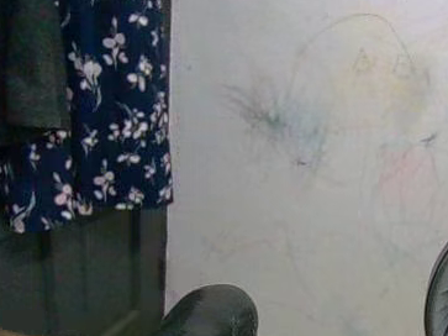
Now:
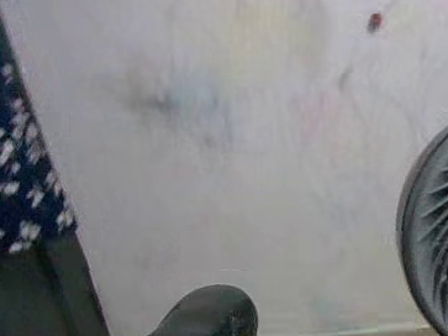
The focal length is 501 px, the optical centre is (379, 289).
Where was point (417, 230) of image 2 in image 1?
[443, 283]
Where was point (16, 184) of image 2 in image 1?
[139, 157]
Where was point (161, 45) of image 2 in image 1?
[286, 74]
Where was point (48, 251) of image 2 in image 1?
[142, 216]
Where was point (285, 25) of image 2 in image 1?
[393, 83]
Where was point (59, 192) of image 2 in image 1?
[168, 171]
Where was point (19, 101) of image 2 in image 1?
[162, 93]
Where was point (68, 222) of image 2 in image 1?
[166, 197]
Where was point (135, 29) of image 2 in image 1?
[269, 56]
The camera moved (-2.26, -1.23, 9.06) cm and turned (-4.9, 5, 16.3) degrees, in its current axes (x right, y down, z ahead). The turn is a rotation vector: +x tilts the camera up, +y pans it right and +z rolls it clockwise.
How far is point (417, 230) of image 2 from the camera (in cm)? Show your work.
Same point in image 1: (443, 283)
Lens distortion: small
Without the rotation = (443, 283) rotated by (4.9, -5, -16.3) degrees = (389, 229)
Parallax in x = 389 - 417 = -28 px
Pixels from centre = 389 - 379 = 10 px
Depth = (focal length * move right - pixels from centre * move ahead) / parallax = (501 * (-2.26) - 10 * 9.06) / (-28) = (-1132.26 - 90.6) / (-28) = -1222.86 / (-28) = 43.7 cm
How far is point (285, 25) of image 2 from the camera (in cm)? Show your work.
Same point in image 1: (393, 83)
Lens distortion: small
Without the rotation = (393, 83) rotated by (4.9, -5, -16.3) degrees = (282, 41)
Parallax in y = 41 - 25 = 16 px
Pixels from centre = 41 - 289 = -248 px
Depth = (focal length * move down - pixels from centre * move ahead) / parallax = (501 * (-1.23) - (-248) * 9.06) / 16 = (-616.23 - (-2246.88)) / 16 = 1630.65 / 16 = 101.9 cm
